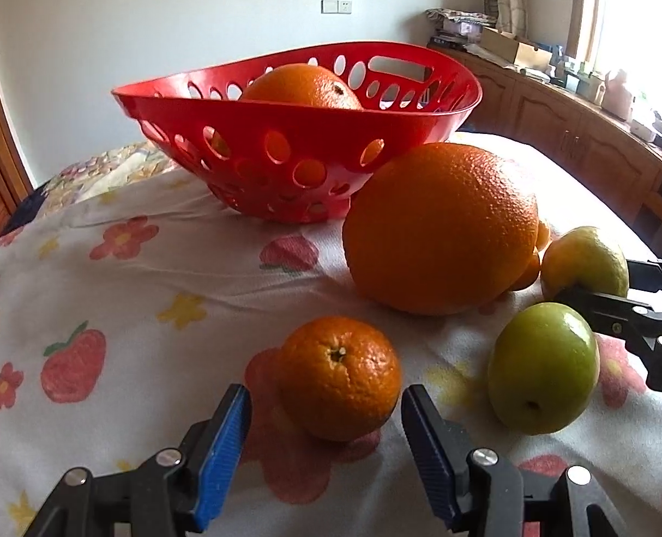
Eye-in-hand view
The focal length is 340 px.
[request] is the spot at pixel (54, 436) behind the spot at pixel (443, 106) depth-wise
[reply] No.
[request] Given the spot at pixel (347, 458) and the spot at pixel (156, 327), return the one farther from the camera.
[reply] The spot at pixel (156, 327).
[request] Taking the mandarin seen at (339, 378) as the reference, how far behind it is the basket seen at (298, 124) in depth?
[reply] 2.4 cm.
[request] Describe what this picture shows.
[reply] Black gripper fingers reach around a small orange citrus fruit on a patterned cloth, with other fruit and a red basket nearby and a second gripper at the right edge.
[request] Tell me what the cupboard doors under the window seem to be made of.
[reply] Wood
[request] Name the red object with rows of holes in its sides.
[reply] A basket
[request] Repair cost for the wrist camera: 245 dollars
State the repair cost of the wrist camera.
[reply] The repair cost of the wrist camera is 245 dollars.
